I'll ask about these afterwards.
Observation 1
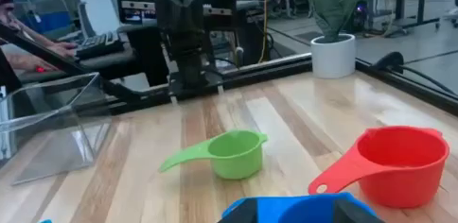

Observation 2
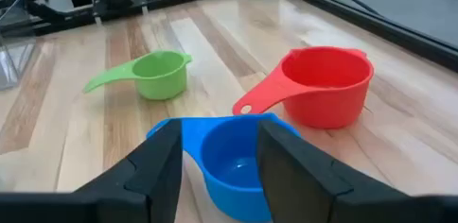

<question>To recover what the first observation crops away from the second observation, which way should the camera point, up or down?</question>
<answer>down</answer>
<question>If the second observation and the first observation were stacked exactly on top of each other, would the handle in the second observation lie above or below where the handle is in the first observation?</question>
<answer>above</answer>
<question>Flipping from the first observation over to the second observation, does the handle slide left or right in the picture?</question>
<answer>left</answer>
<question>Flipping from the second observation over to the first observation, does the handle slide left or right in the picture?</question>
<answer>right</answer>
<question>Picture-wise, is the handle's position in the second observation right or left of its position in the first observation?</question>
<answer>left</answer>
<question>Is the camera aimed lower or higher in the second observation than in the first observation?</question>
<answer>lower</answer>
